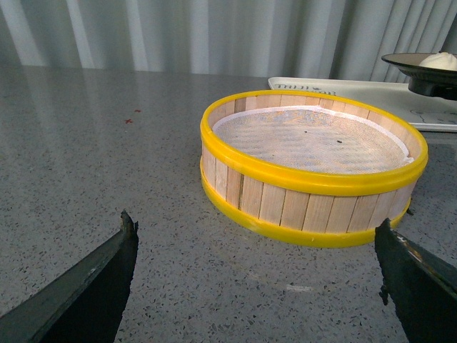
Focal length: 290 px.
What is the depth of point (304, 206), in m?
0.21
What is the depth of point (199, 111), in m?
0.49
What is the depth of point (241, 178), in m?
0.23
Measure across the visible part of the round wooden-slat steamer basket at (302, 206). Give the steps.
Physical size ≈ 18.1 cm
Opposite edges: (202, 153), (414, 184)
Size in pixels = √((414 - 202)² + (184 - 153)²) = 214 px
